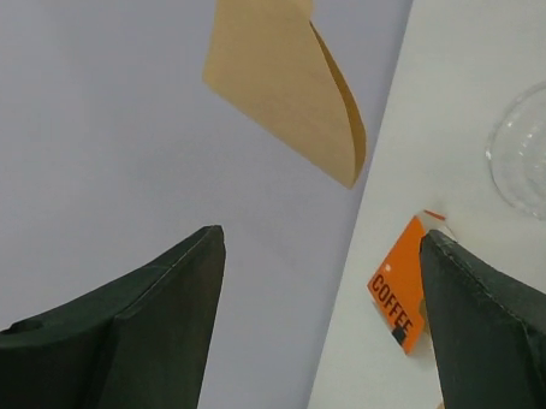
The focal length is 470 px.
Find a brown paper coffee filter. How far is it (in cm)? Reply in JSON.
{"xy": [271, 65], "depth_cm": 24.3}
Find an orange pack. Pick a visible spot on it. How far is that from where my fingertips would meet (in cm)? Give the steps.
Where the fingertips would meet: at (319, 241), depth ≈ 14.9 cm
Orange pack: at (397, 282), depth ≈ 61.7 cm
Forward = object depth − fingertip depth = 61.7 − 14.9 = 46.8 cm
Right of the fingertips ≈ 10.5 cm
Down from the fingertips ≈ 11.3 cm
Straight-line distance = √(forward² + right² + down²) = √(46.8² + 10.5² + 11.3²) = 49.3 cm
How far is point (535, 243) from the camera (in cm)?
53.8
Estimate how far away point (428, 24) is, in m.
0.796
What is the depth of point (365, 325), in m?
0.721
